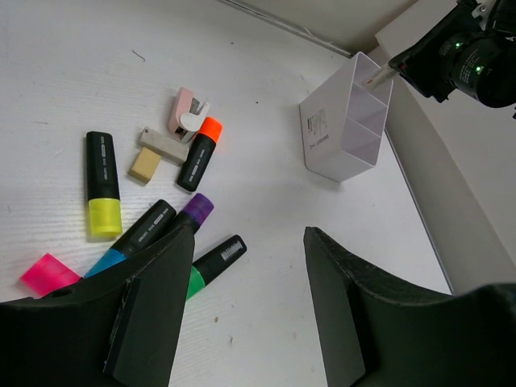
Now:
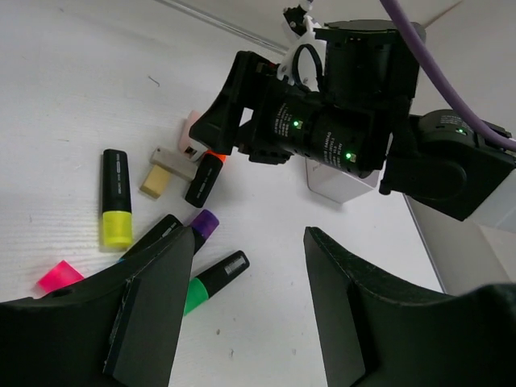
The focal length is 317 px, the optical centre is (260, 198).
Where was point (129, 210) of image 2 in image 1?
[117, 197]
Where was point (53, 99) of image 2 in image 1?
[27, 77]
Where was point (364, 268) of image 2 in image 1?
on the gripper
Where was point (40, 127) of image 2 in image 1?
[14, 109]
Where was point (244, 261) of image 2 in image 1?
[241, 246]
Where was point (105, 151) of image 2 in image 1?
[88, 133]
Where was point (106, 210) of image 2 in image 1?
[91, 198]
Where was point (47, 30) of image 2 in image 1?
out of view
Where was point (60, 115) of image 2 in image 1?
[36, 95]
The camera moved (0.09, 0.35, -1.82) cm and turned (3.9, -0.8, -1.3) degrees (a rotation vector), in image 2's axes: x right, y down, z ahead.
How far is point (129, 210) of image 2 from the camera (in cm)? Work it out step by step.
Same point in image 1: (117, 197)
Lens distortion: small
Corrected for the turn = (117, 197) rotated by (-3.9, 0.8, 1.3) degrees = (122, 215)
Shift in x = 122 − 129 = -7 px, too small to triangulate
Depth by eye ≈ 31.3 cm
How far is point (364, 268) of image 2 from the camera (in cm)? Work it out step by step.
Same point in image 1: it moves with the camera, so can't triangulate
Depth by eye ≈ 9.2 cm
